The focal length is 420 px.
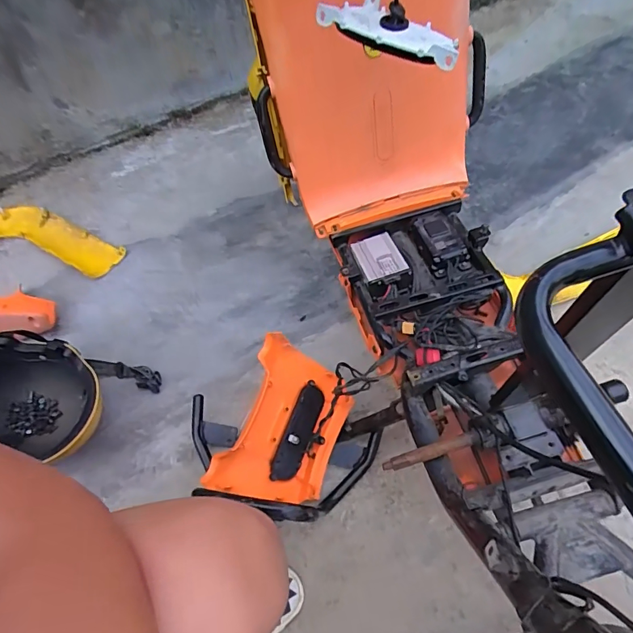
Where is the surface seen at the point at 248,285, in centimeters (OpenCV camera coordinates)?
(-15.3, -7.0, 94.7)

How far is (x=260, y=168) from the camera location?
115.4 centimetres

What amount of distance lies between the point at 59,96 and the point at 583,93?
4.794 ft

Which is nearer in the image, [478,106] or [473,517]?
[473,517]

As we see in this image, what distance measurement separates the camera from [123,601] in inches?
7.71

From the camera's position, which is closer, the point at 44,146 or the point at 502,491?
the point at 502,491

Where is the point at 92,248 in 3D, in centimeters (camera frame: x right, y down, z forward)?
(-54.1, -16.4, 102.7)

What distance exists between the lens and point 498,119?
1.245m

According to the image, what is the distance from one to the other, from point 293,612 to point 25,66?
50.68 inches

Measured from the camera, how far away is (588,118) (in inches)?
47.68

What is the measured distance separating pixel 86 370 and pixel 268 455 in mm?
356

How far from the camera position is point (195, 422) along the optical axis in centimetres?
74.7

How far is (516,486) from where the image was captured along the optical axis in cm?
45.2

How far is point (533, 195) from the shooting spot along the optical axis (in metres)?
1.065

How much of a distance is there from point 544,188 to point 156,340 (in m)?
0.988

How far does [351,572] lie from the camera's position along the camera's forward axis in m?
0.638

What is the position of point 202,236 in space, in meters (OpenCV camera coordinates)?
(-0.275, -0.191, 1.025)

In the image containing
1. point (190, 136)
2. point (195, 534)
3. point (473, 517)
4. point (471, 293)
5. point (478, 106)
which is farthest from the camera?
point (190, 136)

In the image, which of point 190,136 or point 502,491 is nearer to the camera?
point 502,491

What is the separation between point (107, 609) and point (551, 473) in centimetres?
44.0

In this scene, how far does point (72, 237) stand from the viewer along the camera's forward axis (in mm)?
1048

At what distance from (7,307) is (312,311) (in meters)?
0.654

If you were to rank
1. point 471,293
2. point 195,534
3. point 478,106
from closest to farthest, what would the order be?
point 195,534, point 471,293, point 478,106
